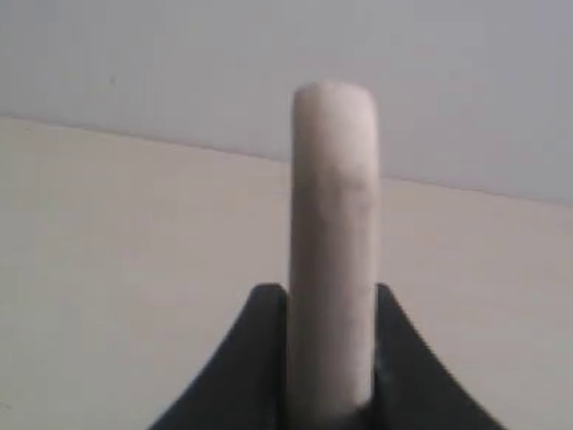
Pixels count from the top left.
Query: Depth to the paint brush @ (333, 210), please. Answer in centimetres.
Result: 8.6 cm from the camera.
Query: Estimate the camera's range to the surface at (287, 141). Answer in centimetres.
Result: About 55.2 cm from the camera.
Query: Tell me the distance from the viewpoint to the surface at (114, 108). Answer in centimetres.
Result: The depth is 54.6 cm.
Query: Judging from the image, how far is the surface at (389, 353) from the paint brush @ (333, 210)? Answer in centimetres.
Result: Looks like 2.2 cm.
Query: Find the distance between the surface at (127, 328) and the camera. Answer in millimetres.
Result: Estimated at 392 mm.
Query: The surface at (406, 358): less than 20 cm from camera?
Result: yes
